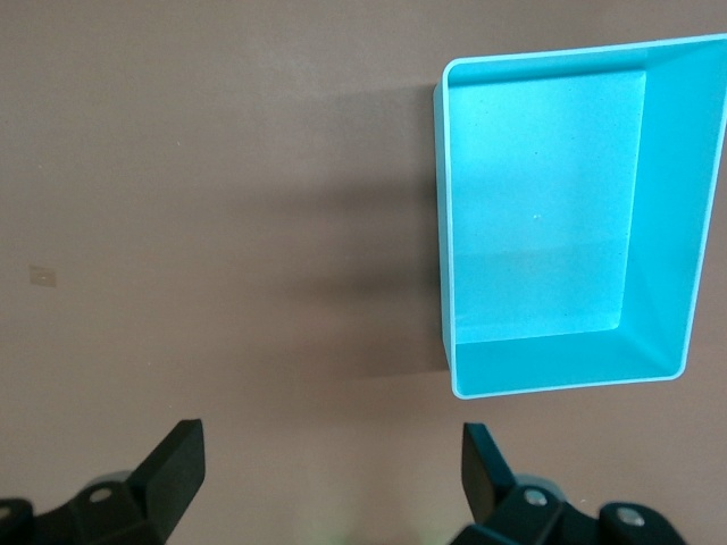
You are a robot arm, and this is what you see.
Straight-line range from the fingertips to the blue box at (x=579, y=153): 440 millimeters.
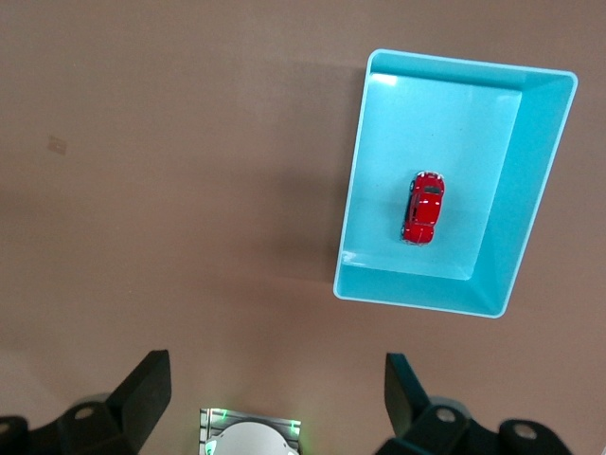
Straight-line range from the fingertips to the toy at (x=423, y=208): 416 millimeters.
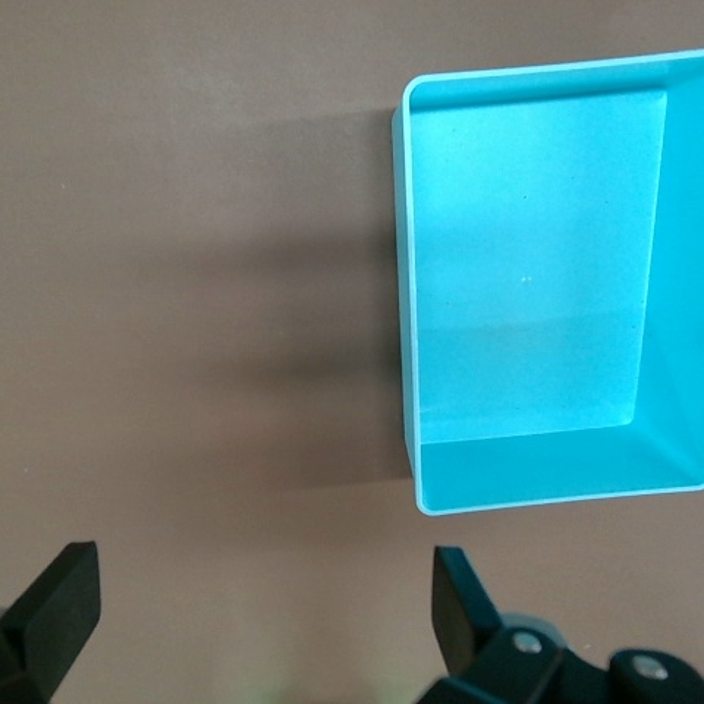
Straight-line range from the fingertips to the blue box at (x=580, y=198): 438 millimeters.
